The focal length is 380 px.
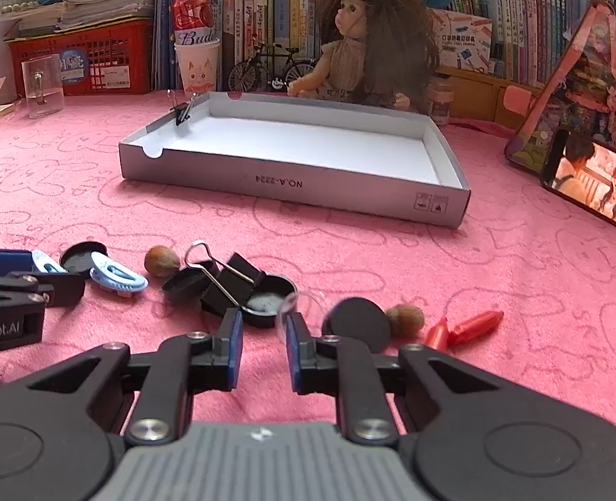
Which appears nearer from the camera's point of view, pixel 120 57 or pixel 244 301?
pixel 244 301

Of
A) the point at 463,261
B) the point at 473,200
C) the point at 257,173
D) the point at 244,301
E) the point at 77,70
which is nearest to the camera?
the point at 244,301

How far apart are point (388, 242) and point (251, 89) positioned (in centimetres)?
46.8

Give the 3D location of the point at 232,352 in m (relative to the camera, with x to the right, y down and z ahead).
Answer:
(-0.020, 0.028, 0.100)

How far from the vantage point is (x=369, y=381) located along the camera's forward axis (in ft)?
0.256

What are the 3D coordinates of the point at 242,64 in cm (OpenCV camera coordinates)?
(-11.2, -33.4, 62.6)

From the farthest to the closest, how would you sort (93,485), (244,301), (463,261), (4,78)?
1. (4,78)
2. (463,261)
3. (244,301)
4. (93,485)

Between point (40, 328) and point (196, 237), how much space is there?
142 mm

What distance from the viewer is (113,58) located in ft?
1.967

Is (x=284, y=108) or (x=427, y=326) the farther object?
(x=284, y=108)

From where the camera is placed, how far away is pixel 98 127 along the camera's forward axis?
45.2 cm

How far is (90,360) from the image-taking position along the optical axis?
7.6cm

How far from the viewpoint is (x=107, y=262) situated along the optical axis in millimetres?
204

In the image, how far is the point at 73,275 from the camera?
7.22 inches

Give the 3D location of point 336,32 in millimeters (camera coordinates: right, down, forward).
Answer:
(53, -334, 524)

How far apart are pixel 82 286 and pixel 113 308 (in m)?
0.024

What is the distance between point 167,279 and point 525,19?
0.681 meters

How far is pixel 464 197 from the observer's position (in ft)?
0.931

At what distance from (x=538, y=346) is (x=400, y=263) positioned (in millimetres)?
109

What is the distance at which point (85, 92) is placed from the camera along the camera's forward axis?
2.112 ft

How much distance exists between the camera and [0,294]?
0.112 meters

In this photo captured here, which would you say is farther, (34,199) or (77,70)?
(77,70)

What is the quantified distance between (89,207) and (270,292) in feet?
0.597
